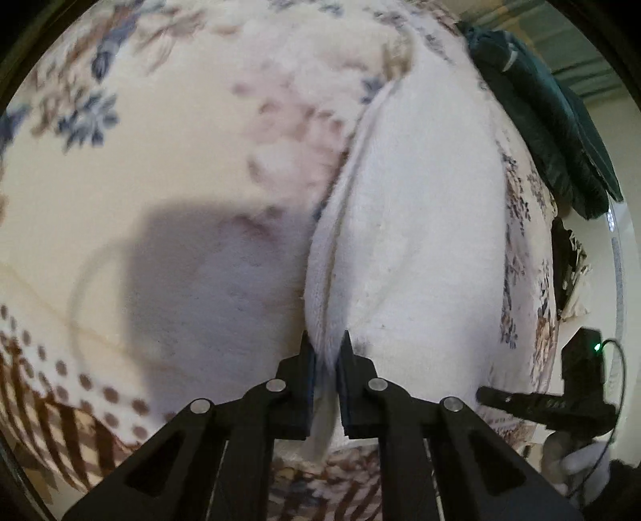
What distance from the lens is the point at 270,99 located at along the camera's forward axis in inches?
6.58

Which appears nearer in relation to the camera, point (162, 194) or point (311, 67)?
point (162, 194)

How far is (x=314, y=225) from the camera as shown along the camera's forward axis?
0.174 metres

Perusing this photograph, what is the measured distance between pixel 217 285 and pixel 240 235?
35mm

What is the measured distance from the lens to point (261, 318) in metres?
0.151

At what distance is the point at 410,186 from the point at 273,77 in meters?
0.164

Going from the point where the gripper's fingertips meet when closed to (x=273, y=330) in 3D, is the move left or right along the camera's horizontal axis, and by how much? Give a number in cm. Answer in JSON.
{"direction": "left", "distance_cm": 3.1}

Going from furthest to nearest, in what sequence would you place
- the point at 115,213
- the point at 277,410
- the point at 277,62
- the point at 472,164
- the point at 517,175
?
the point at 517,175
the point at 472,164
the point at 277,62
the point at 115,213
the point at 277,410

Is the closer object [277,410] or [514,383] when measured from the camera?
[277,410]

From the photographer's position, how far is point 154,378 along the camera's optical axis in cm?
11.6

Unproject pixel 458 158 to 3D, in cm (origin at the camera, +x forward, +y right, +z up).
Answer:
(26.0, 17.8, 14.6)

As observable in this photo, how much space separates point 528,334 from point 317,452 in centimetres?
49.1

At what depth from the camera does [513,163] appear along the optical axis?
0.406 metres

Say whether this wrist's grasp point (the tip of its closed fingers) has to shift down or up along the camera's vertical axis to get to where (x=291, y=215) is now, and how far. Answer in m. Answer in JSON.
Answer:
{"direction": "up", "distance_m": 0.073}

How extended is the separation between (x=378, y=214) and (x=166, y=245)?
14.9 cm

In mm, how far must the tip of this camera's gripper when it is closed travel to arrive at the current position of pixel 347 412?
60

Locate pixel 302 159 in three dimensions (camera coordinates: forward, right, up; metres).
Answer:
(0.175, -0.014, 0.084)

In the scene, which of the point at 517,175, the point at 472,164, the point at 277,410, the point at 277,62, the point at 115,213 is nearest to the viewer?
the point at 277,410

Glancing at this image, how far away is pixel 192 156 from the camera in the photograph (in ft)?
0.457

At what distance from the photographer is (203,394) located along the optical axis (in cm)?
12.8

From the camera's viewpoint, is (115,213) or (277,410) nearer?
(277,410)

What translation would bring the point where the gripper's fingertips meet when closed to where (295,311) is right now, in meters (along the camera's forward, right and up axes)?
(0.031, -0.017, 0.008)

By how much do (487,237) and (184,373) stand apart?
0.352m

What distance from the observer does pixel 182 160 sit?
13.6 centimetres

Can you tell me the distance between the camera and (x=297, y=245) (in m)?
0.167

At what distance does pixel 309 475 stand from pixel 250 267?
173mm

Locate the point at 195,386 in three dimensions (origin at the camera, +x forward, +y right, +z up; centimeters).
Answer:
(12.7, -7.8, -7.2)
